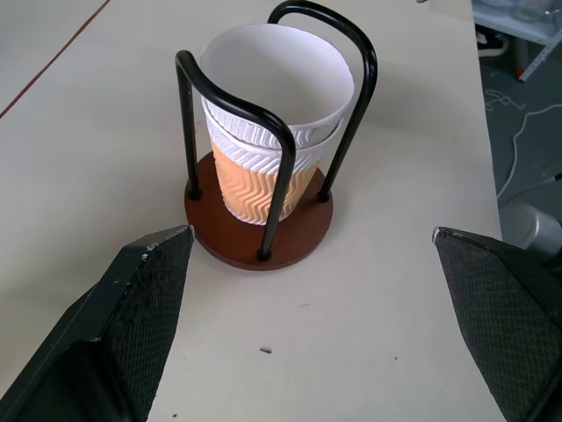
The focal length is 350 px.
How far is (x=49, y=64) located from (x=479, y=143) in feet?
1.210

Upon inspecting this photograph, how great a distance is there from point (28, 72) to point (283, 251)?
0.243 m

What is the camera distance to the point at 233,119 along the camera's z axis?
0.139m

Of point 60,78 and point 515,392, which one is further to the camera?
point 60,78

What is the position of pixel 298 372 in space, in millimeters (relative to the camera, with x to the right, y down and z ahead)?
(10, 90, 194)

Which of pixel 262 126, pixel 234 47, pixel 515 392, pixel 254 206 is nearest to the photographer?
pixel 515 392

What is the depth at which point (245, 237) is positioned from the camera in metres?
0.222

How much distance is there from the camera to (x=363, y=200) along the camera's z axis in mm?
254

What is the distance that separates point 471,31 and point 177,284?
0.460 m

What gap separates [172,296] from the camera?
0.273 ft

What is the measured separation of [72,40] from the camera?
0.291 metres

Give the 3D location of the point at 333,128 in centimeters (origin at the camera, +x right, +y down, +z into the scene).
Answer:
(2.4, -3.8, 16.0)

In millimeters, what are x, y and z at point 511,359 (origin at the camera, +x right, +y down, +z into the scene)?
(46, 30, 68)

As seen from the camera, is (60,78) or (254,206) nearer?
(254,206)

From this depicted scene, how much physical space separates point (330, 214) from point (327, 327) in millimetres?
76

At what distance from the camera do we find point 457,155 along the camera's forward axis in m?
0.293

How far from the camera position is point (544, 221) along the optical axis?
1.304 feet

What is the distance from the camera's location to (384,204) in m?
0.255

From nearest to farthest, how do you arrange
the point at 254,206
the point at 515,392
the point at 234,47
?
the point at 515,392 < the point at 234,47 < the point at 254,206

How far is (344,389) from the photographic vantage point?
0.631 feet

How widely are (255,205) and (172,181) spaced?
74mm

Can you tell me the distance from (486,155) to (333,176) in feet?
0.545

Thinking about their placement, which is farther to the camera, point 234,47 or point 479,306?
point 234,47
